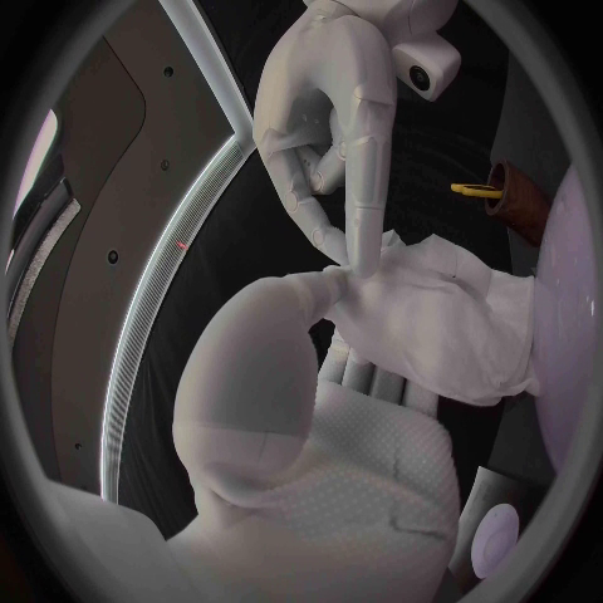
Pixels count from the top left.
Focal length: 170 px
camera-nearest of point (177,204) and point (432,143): point (432,143)
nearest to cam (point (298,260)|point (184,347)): point (298,260)
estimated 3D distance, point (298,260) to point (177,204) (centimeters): 100.1
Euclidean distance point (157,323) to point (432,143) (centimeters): 201.9
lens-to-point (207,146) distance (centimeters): 95.1
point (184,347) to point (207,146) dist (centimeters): 115.1
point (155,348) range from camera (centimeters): 95.0
